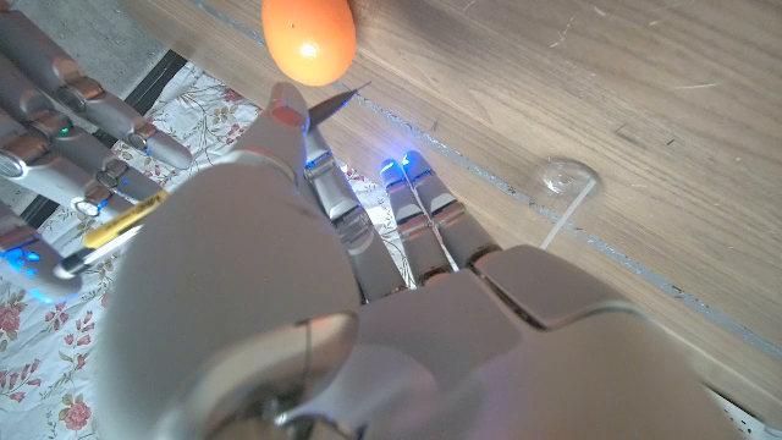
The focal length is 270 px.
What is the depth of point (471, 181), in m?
0.36
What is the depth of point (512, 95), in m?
0.21
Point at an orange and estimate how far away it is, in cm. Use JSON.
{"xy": [308, 25], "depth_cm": 20.1}
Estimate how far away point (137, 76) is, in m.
0.68
